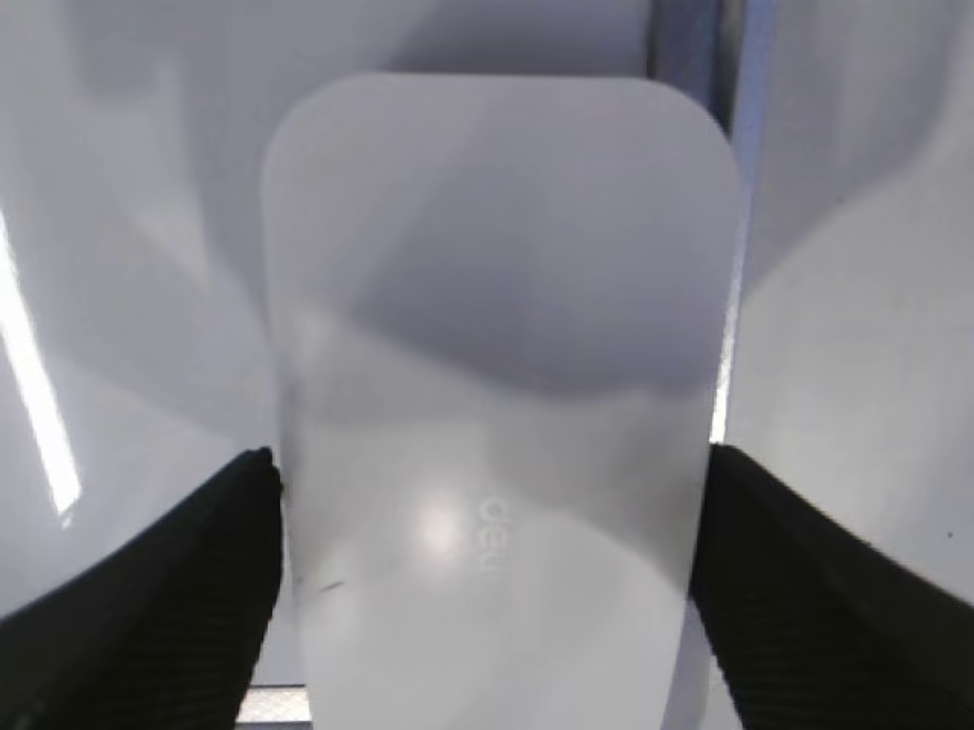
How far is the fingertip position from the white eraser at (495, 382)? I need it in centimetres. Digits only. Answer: 2.8
